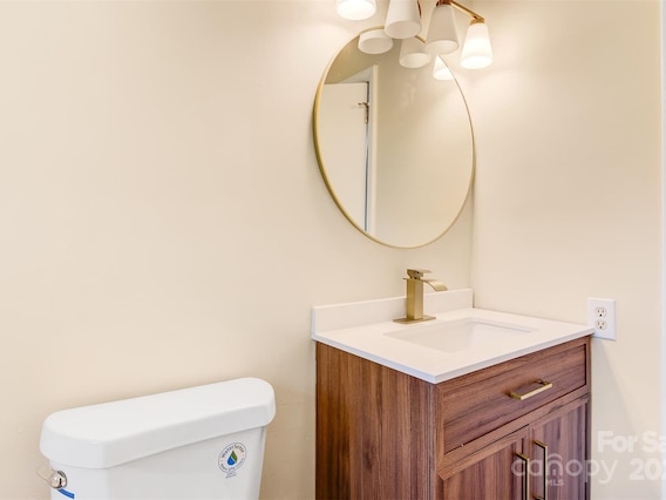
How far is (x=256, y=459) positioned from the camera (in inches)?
34.3

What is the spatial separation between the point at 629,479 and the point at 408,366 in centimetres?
88

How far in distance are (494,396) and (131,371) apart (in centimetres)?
86

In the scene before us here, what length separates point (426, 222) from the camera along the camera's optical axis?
1.42 metres

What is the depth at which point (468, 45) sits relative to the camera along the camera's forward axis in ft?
4.61

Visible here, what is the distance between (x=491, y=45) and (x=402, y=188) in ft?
2.28

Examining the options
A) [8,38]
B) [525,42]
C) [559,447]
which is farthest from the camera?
[525,42]

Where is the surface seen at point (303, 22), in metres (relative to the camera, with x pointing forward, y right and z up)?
(1.15, -0.09, 0.67)

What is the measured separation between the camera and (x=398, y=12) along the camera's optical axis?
1.17m

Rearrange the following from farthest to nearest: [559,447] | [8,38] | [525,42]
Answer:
[525,42] > [559,447] > [8,38]

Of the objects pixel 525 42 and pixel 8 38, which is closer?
pixel 8 38

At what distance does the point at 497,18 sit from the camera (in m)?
1.46

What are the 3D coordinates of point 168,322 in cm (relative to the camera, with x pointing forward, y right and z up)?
(95, -40, -17)

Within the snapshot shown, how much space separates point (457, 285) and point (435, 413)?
2.64ft

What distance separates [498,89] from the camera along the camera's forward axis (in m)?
1.47

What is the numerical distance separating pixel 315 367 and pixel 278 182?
56cm

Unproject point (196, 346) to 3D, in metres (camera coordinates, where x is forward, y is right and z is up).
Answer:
(0.99, -0.34, -0.24)

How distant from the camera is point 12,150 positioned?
792mm

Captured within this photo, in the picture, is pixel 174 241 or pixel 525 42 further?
pixel 525 42

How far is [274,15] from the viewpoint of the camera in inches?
43.4

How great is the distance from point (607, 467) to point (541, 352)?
19.9 inches

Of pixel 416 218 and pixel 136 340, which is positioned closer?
pixel 136 340

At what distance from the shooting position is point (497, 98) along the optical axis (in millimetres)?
1472
